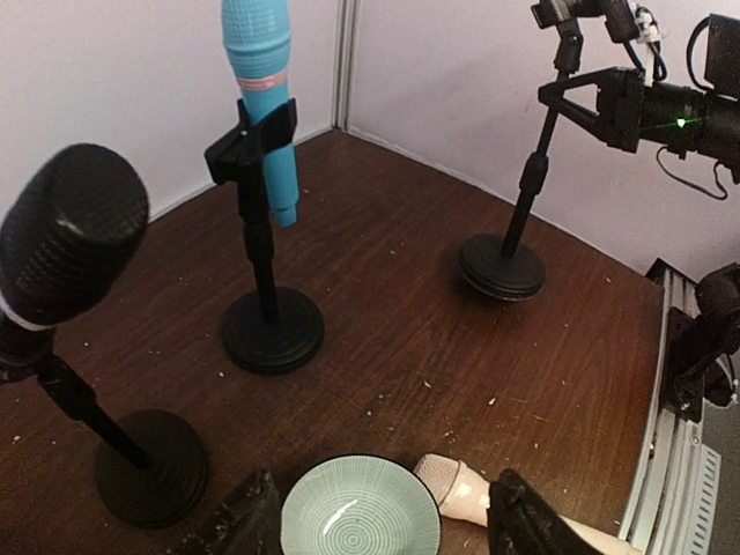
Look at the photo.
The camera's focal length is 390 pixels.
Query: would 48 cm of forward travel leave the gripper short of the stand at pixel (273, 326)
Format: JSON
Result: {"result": false}
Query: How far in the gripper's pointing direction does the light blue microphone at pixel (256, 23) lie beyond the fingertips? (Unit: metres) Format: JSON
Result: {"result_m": 0.166}
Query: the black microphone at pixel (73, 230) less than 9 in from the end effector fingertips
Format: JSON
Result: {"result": true}
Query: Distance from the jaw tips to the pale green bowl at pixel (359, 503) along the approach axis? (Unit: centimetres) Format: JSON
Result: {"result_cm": 11.2}
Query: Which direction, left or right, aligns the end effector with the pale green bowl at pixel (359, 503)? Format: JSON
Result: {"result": "left"}
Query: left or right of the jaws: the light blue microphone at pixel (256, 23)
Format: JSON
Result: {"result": "left"}
